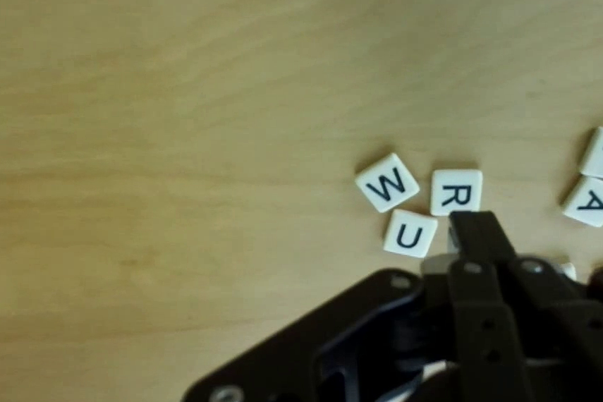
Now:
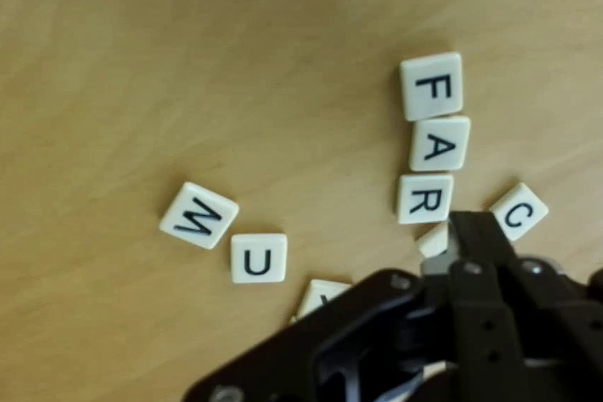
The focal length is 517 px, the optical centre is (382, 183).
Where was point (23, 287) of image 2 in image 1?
[225, 184]
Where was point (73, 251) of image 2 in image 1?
[278, 171]
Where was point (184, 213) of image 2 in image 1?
[380, 176]
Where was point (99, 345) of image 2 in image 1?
[247, 254]
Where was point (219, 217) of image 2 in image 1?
[403, 190]
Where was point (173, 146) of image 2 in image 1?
[398, 122]
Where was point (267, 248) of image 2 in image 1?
[420, 227]
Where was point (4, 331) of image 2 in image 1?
[189, 213]
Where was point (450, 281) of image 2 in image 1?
on the gripper
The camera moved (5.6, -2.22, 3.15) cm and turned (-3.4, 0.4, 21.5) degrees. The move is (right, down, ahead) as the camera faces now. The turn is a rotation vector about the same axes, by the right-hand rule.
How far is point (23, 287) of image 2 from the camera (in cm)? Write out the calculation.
In image 1: (225, 184)
Lens distortion: small
Without the rotation = (225, 184) rotated by (3.4, -0.4, -21.5) degrees = (227, 212)
Disparity in x = 227 - 23 = 204 px
Pixels from centre = 227 - 382 = -155 px
Depth = (focal length * move right - pixels from centre * move ahead) / disparity = (517 * 5.6 - (-155) * 3.15) / 204 = (2895.2 - (-488.25)) / 204 = 3383.45 / 204 = 16.6 cm
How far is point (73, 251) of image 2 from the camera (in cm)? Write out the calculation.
In image 1: (278, 171)
Lens distortion: small
Without the rotation = (278, 171) rotated by (3.4, -0.4, -21.5) degrees = (271, 181)
Disparity in x = 271 - 73 = 198 px
Pixels from centre = 271 - 382 = -111 px
Depth = (focal length * move right - pixels from centre * move ahead) / disparity = (517 * 5.6 - (-111) * 3.15) / 198 = (2895.2 - (-349.65)) / 198 = 3244.85 / 198 = 16.4 cm
